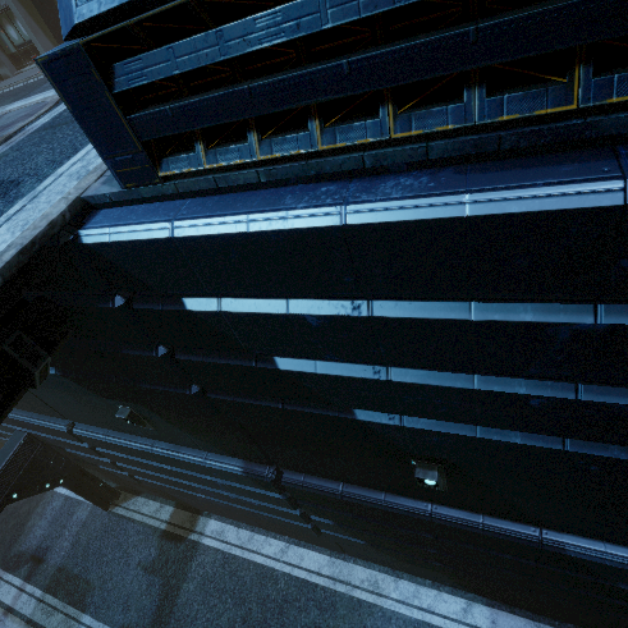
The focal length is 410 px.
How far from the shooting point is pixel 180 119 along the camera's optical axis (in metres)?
2.91

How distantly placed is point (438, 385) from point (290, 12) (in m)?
3.18

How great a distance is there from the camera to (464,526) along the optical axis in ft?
22.3

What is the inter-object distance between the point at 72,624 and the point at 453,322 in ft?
53.3

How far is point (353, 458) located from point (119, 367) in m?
3.77

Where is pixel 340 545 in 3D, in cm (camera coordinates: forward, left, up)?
(1158, -66, -615)

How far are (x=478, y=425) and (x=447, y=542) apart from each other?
449cm

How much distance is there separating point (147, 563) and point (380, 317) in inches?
565

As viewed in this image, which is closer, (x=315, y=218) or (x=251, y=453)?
(x=315, y=218)

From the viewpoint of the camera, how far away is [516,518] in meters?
6.43

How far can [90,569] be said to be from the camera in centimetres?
1398

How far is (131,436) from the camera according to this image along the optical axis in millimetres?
9606

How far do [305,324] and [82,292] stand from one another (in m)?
2.95

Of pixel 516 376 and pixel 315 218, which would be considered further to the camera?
pixel 516 376

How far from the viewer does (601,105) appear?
2.34 metres

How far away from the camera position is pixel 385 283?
3059 millimetres

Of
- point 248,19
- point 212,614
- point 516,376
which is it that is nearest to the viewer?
point 248,19

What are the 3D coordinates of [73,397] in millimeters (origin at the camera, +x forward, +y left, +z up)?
(8550, 5171, -1761)

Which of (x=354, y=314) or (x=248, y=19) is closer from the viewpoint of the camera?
(x=248, y=19)

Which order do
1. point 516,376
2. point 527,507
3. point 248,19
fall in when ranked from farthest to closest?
point 527,507 > point 516,376 > point 248,19

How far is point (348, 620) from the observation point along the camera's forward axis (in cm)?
1137

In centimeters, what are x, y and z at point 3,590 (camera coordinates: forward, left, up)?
(1430, 1093, -963)

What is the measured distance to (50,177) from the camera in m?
4.62
